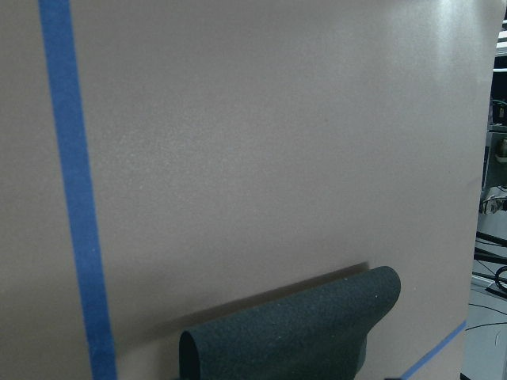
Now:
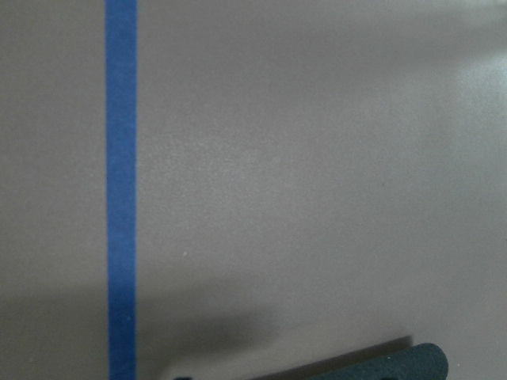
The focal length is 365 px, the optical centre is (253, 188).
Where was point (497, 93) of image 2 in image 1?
[427, 30]
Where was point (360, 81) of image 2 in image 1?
[293, 21]
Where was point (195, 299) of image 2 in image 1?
[156, 234]
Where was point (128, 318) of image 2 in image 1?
[94, 254]
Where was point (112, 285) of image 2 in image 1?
[74, 223]
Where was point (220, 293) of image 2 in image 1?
[180, 227]
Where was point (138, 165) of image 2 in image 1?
[83, 106]
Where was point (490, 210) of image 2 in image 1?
[431, 143]
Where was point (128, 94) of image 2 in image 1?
[64, 37]
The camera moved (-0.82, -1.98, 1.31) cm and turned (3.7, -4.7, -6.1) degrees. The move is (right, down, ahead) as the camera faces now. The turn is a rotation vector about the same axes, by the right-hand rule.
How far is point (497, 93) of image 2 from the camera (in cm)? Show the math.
Same point in image 1: (427, 30)
Lens distortion: small
With the camera's turn undone = (427, 30) rotated by (-3.7, 4.7, 6.1) degrees = (476, 72)
Parallax in x = 476 - 497 = -21 px
Pixels from centre = 476 - 253 = 223 px
Depth = (focal length * move right - pixels from centre * move ahead) / parallax = (365 * (-0.82) - 223 * 1.31) / (-21) = (-299.3 - 292.13) / (-21) = -591.43 / (-21) = 28.2 cm
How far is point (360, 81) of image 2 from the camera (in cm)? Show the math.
Same point in image 1: (293, 21)
Lens distortion: small
With the camera's turn undone = (293, 21) rotated by (-3.7, 4.7, 6.1) degrees = (338, 53)
Parallax in y = 53 - 81 = -28 px
Pixels from centre = 53 - 188 = -135 px
Depth = (focal length * move down - pixels from centre * move ahead) / parallax = (365 * (-1.98) - (-135) * 1.31) / (-28) = (-722.7 - (-176.85)) / (-28) = -545.85 / (-28) = 19.5 cm
